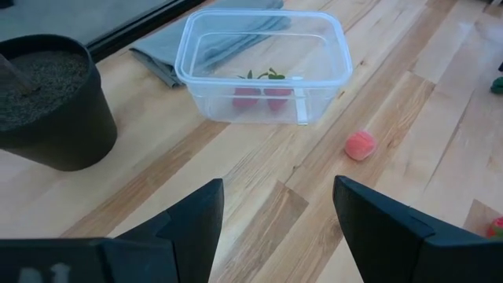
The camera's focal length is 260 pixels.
If this photo were mirrored horizontally, would the red strawberry at (240, 102) appear to the left or right of the potted plant at (58, 130)?
(A) right
(B) left
B
The gripper is over the potted plant at (58, 130) and must go to the red strawberry at (240, 102). Which way across the image should it move, right or left?
(A) right
(B) left
A
